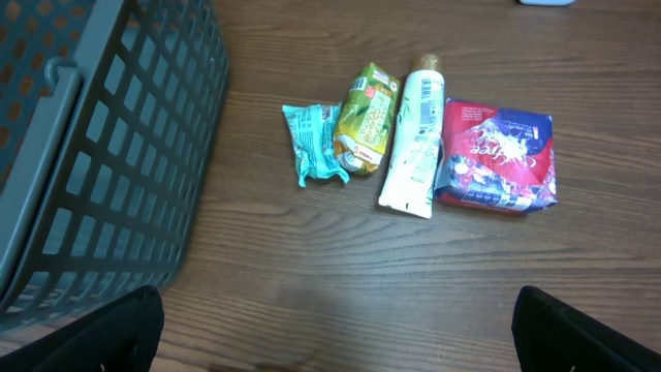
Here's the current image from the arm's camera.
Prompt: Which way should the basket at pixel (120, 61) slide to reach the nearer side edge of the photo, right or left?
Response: left

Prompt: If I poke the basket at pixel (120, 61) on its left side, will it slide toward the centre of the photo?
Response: yes

